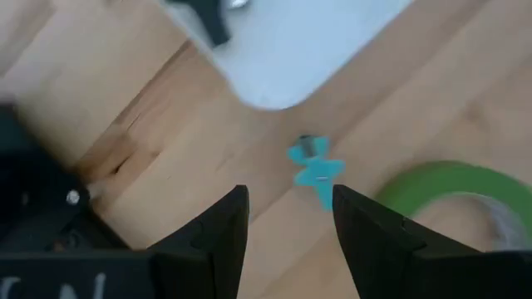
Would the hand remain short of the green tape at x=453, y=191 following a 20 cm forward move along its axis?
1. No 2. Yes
1
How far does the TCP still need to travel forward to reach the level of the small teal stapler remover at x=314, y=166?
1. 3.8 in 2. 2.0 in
1
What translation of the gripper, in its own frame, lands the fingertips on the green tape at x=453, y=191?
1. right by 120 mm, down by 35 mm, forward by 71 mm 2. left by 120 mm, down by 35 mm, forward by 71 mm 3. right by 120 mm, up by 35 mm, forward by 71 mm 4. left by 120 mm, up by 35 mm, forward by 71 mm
1
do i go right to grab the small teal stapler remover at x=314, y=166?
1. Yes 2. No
1
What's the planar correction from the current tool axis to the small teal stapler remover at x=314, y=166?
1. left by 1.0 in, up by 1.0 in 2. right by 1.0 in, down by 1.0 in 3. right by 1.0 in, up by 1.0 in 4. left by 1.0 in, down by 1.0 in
2
